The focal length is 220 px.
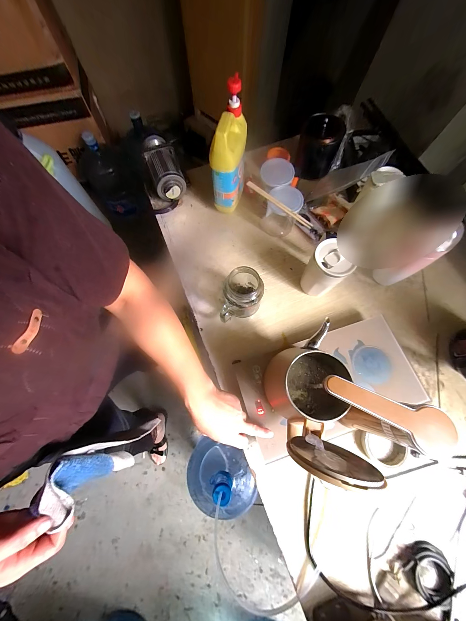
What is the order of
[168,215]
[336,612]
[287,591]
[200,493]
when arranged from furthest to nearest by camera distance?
1. [287,591]
2. [200,493]
3. [168,215]
4. [336,612]

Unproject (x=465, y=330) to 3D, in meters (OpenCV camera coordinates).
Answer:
(0.554, 0.047, 0.520)

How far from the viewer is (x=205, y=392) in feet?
1.18

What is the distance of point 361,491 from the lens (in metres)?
0.45

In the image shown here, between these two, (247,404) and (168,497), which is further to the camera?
(168,497)

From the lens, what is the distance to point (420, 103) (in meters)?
0.71

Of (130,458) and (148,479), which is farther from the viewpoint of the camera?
(148,479)

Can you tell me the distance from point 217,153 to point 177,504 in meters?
1.38

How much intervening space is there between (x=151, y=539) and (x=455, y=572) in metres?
1.11

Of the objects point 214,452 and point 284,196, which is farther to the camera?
point 214,452

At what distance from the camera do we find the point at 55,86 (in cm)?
106.8

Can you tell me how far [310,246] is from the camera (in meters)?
0.61

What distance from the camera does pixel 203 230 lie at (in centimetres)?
63.7

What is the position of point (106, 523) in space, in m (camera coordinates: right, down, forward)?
(-0.576, 0.967, 0.990)

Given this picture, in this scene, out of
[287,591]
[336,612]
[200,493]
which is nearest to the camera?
[336,612]

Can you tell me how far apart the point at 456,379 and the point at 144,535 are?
1336 mm

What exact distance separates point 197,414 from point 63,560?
4.137 ft

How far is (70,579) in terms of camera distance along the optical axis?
0.92 metres

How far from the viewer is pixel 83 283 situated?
0.809 feet

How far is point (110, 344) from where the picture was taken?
0.37 meters

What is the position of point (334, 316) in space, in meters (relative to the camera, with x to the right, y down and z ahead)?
(0.256, 0.014, 0.552)

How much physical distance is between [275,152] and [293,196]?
0.749ft

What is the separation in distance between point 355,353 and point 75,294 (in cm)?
51.8
